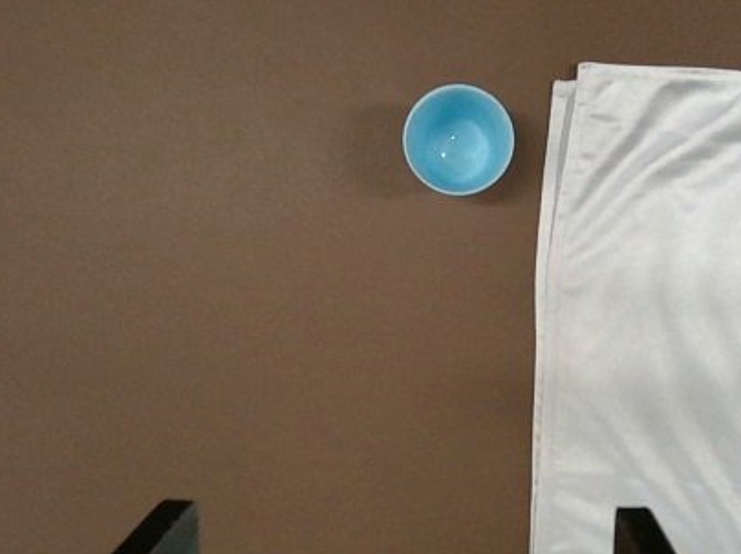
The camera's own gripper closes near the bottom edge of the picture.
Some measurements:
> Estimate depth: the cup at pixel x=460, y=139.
Approximately 574 millimetres.
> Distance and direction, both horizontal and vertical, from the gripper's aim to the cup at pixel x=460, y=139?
16 millimetres right; 132 millimetres up.
